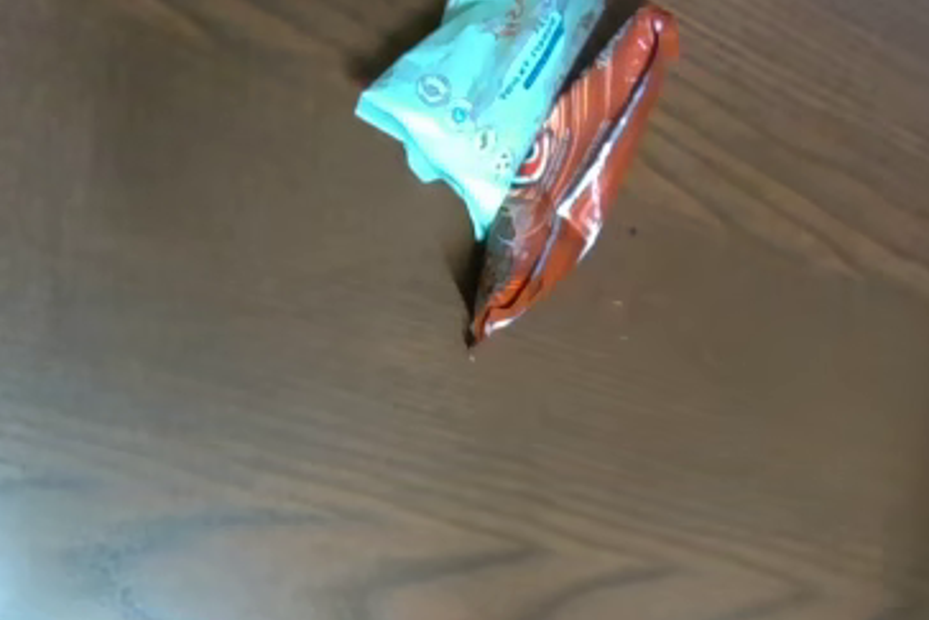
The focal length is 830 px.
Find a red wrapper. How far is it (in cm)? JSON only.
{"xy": [542, 233], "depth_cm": 36.4}
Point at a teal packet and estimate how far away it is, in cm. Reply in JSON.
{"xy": [463, 95], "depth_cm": 33.6}
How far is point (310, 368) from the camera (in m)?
0.365
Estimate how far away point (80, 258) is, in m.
0.326
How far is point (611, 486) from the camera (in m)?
0.427
